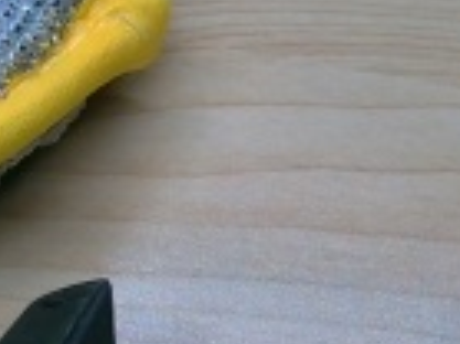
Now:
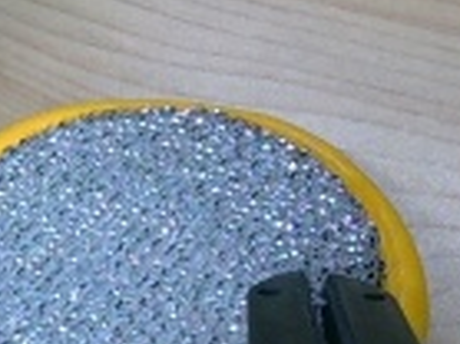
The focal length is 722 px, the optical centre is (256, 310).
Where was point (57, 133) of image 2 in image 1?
out of view
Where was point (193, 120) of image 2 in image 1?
out of view
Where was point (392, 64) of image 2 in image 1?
out of view
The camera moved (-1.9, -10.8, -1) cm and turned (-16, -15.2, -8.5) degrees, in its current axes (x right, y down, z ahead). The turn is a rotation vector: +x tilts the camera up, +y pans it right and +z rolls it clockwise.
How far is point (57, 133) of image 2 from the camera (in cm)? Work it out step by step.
Same point in image 1: out of view, so can't triangulate
Depth by eye ~ 14.0 cm
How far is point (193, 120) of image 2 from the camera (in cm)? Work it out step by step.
Same point in image 1: out of view, so can't triangulate
Depth by eye ~ 13.4 cm
